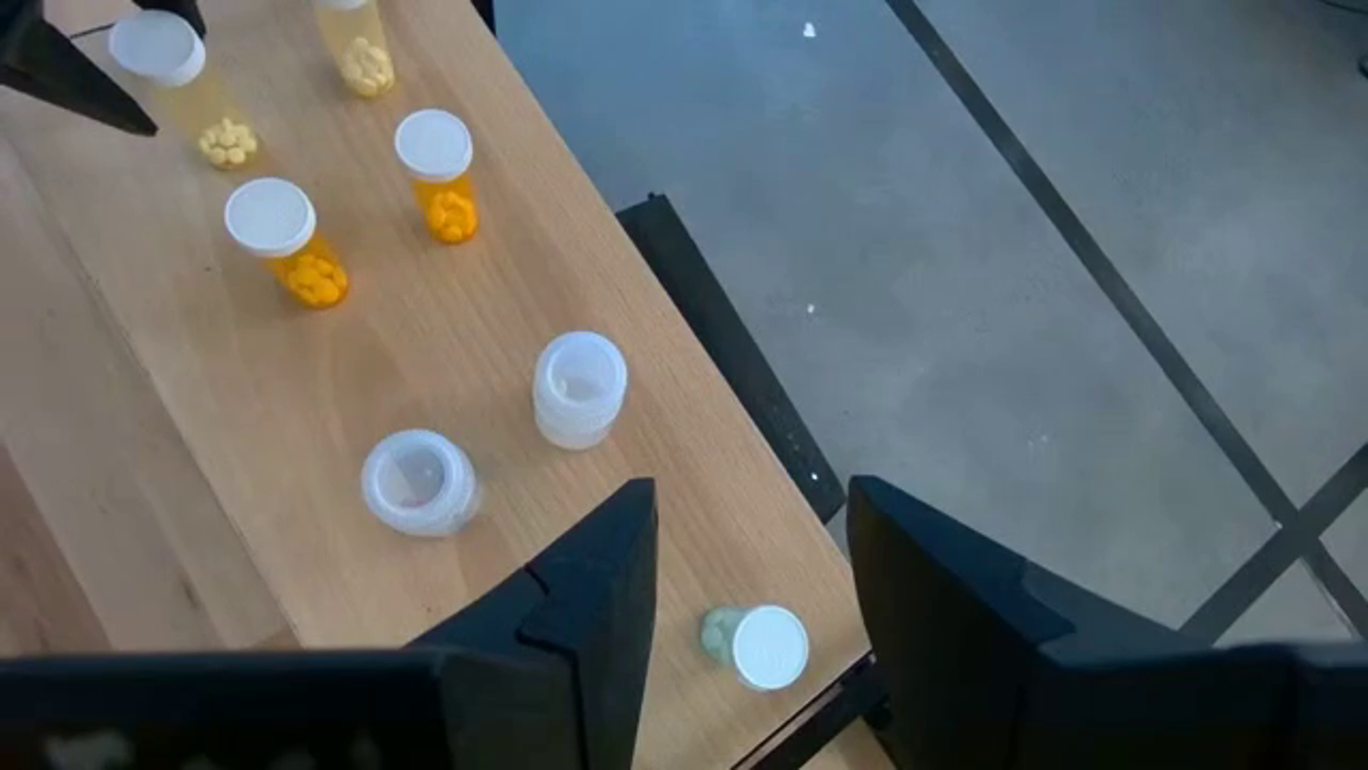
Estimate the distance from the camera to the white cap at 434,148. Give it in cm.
~25.6 cm

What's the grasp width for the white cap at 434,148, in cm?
~2.6 cm

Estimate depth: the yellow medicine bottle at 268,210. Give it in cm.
~22.8 cm

